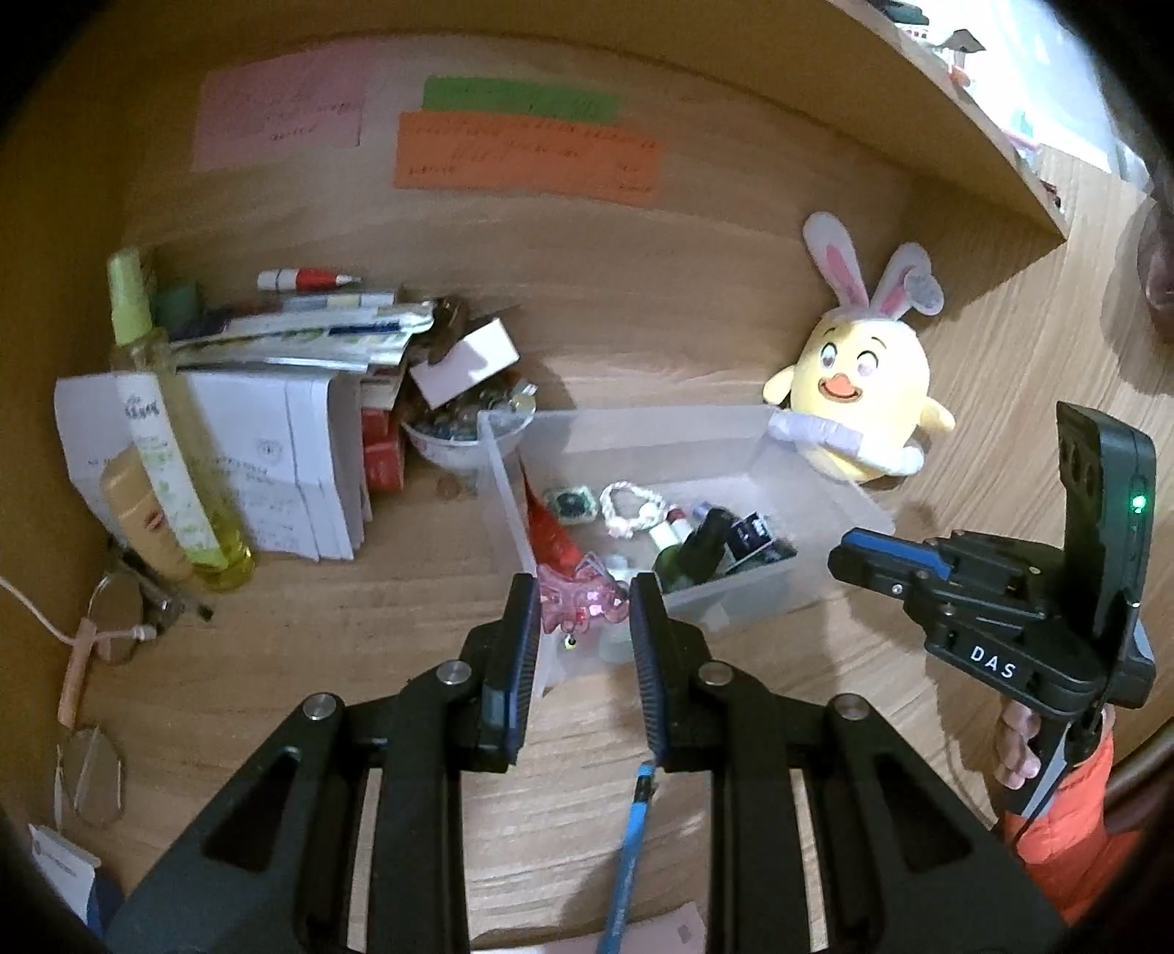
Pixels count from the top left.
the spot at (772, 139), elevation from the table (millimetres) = 311
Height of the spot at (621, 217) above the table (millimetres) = 199
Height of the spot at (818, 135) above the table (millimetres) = 338
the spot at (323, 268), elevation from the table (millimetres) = 154
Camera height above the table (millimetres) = 236
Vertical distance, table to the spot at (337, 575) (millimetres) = 0
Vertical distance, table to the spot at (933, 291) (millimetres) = 229
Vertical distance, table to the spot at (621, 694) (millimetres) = 0
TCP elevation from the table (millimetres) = 129
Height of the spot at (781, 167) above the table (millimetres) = 287
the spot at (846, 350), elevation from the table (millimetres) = 135
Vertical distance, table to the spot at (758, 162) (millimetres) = 282
